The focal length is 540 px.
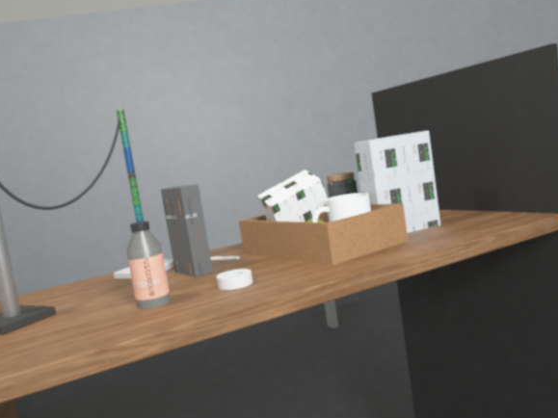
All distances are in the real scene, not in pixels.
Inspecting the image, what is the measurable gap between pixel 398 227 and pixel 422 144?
0.21m

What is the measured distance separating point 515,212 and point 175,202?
29.20 inches

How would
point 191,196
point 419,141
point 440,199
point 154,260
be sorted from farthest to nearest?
point 440,199 → point 419,141 → point 191,196 → point 154,260

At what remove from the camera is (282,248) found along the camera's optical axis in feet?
3.52

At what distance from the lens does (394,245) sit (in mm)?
1049

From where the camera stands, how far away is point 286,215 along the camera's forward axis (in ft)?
3.65

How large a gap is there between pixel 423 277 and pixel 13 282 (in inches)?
41.53

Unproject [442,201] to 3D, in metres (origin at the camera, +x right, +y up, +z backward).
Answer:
(0.419, 0.019, -1.389)

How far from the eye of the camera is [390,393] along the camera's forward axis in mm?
2434

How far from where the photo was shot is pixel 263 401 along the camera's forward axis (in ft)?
8.31

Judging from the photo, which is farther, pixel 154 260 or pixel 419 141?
pixel 419 141

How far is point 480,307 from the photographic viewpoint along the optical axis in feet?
4.42

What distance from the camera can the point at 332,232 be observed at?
956 millimetres

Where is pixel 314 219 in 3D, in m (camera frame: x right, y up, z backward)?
(0.071, -0.020, -1.072)

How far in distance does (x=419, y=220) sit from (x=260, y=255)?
35.0cm

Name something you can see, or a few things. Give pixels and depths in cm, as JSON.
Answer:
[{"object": "box", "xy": [400, 176], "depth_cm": 114.0}, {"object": "bottle", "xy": [146, 268], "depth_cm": 83.9}]

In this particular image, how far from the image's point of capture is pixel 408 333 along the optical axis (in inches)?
63.44

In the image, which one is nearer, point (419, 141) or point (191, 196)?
point (191, 196)
